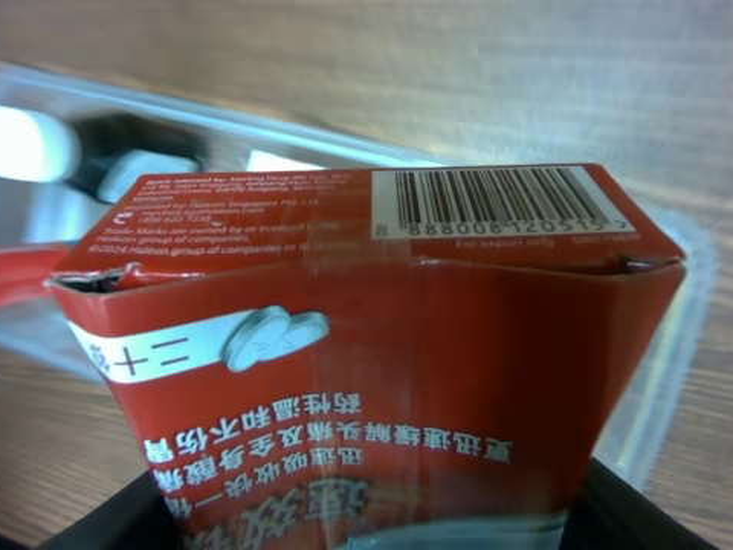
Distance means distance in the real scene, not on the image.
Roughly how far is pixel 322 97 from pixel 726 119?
0.211 m

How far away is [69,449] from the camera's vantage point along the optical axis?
0.371 metres

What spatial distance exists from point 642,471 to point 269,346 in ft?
0.942

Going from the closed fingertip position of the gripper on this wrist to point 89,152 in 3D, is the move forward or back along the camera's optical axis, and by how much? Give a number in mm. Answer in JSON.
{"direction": "forward", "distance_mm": 137}

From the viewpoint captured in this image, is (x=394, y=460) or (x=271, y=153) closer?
(x=394, y=460)

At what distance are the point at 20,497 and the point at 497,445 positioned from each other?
1.514 ft

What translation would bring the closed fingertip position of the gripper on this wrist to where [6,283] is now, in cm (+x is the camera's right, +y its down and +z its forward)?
(-15.7, -3.1, 12.0)

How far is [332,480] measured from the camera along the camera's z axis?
0.227 feet

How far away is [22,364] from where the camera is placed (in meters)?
0.372

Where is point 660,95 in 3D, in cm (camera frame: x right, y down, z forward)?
(14.9, -9.1, 24.5)

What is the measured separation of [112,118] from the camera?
25.4cm

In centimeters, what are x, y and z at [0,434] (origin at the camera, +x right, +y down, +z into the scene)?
(-28.3, 12.4, 38.6)

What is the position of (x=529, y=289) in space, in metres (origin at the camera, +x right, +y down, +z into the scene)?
(0.017, 0.002, 0.051)

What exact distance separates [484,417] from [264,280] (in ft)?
0.103

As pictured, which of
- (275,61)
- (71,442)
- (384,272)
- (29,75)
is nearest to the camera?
(384,272)

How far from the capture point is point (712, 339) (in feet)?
0.831

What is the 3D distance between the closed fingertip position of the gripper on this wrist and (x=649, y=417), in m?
0.234

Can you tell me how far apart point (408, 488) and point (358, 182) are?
4.3 centimetres

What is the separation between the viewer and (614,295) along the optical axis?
0.050m

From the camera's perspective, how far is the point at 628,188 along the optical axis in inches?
10.02

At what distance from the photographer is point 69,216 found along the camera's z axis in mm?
342

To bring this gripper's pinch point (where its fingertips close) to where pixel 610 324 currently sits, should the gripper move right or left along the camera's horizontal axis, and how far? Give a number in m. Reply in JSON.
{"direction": "right", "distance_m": 0.024}

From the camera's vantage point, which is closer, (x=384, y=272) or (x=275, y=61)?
(x=384, y=272)

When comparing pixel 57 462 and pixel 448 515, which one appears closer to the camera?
pixel 448 515

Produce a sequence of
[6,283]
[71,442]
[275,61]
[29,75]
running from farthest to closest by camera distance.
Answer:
[71,442], [29,75], [275,61], [6,283]

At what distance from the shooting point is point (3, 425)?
0.385m

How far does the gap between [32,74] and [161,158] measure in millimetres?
149
